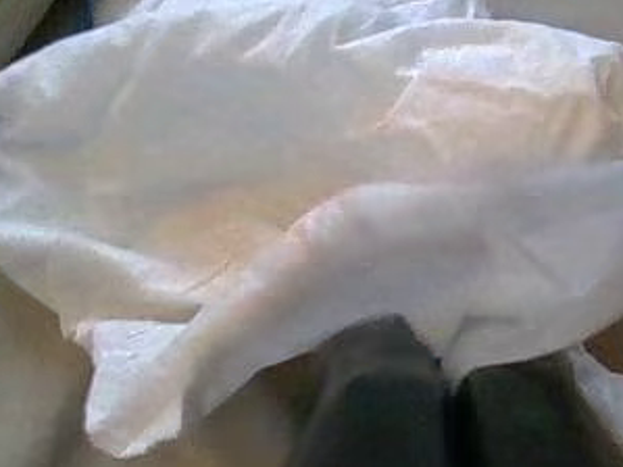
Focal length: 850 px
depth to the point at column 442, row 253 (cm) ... 9.5
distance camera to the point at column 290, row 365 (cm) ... 10.6
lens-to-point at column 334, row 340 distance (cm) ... 9.6
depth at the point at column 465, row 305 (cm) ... 9.4
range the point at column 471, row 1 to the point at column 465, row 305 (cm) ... 5.0
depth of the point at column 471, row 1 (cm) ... 12.2
